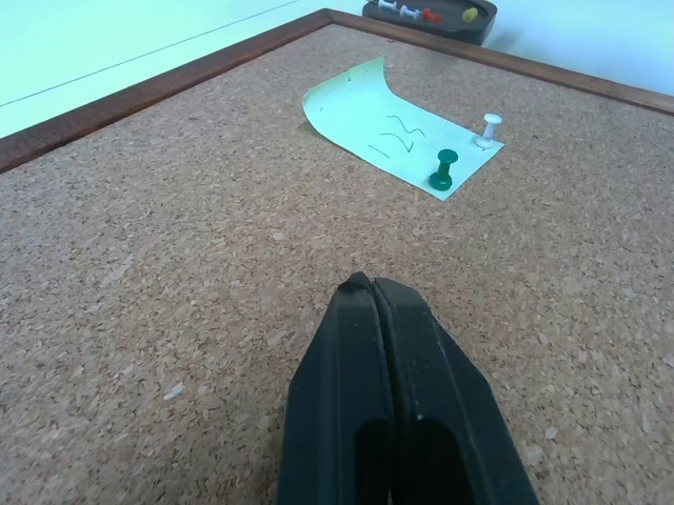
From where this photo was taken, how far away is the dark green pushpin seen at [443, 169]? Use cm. 14.4 cm
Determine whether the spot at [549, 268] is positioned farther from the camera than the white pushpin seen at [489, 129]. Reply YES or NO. NO
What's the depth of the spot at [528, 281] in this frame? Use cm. 12.1 cm
